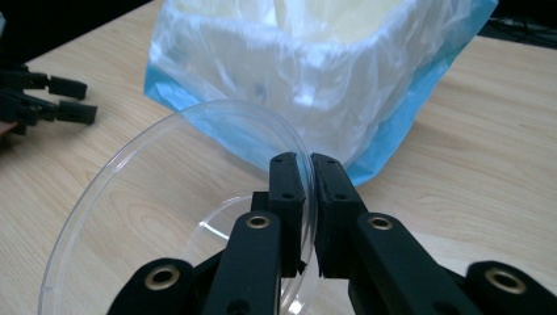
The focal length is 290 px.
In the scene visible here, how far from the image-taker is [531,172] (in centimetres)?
25.5

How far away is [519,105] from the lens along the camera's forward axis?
1.018ft

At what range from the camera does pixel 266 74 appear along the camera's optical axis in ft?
0.534

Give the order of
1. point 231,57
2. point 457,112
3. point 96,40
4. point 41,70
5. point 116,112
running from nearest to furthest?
point 231,57 → point 457,112 → point 116,112 → point 41,70 → point 96,40

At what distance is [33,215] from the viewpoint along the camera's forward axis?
273 mm

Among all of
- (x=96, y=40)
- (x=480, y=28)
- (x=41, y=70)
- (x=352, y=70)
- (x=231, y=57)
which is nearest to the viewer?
(x=352, y=70)

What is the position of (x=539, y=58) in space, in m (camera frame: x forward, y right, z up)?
(0.361, 0.332, 0.126)

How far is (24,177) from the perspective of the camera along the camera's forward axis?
0.306m

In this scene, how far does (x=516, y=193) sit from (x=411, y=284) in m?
0.264

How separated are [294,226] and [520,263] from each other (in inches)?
8.82

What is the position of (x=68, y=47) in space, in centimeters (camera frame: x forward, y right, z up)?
(49.8, -36.8, 19.3)

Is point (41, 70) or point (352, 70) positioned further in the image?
point (41, 70)

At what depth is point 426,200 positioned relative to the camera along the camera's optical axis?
0.246 m

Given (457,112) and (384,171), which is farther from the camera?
(457,112)

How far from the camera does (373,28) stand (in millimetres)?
259

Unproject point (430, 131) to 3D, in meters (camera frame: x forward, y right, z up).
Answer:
(0.297, 0.159, 0.026)

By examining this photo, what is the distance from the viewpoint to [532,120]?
295mm

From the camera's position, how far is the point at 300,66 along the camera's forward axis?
149 mm

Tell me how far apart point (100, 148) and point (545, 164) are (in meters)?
0.453

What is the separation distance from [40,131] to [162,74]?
0.867ft

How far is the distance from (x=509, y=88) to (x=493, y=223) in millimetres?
193

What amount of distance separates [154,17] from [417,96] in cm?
52.1

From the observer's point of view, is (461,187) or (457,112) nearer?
(461,187)
